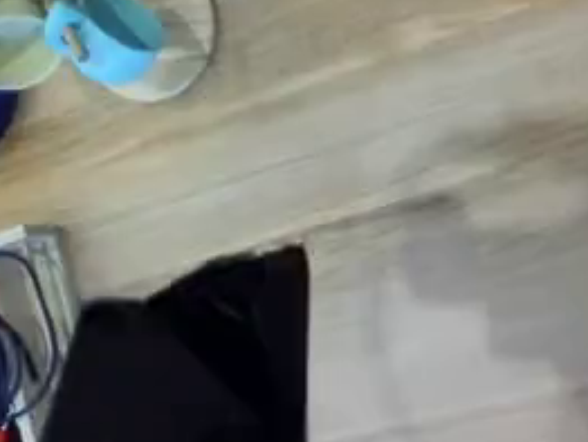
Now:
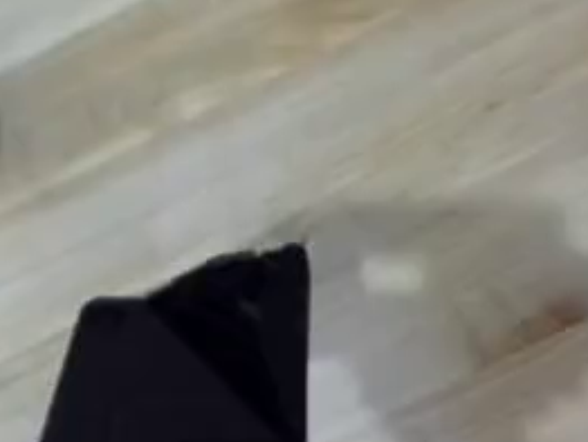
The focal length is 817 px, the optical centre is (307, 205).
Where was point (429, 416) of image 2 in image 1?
out of view
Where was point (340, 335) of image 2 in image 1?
[537, 299]
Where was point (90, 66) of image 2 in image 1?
out of view
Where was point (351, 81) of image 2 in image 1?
out of view
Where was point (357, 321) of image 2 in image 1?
[559, 288]
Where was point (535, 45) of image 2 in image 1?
out of view
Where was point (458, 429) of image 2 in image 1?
out of view
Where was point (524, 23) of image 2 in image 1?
out of view
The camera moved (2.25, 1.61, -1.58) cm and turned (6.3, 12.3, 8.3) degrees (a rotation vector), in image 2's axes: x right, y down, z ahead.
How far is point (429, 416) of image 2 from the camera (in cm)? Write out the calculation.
In image 1: out of view, so can't triangulate
Depth: about 51.4 cm
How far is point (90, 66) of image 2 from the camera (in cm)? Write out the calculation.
In image 1: out of view, so can't triangulate
Depth: about 56.9 cm
